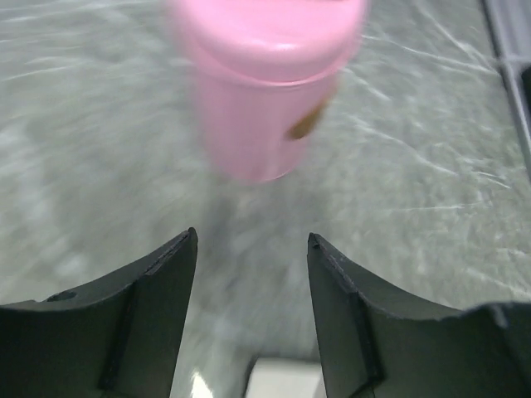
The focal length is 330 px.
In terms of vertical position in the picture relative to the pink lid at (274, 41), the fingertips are further down.
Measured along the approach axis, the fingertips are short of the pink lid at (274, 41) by 73mm.
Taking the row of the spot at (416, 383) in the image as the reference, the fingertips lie above it.
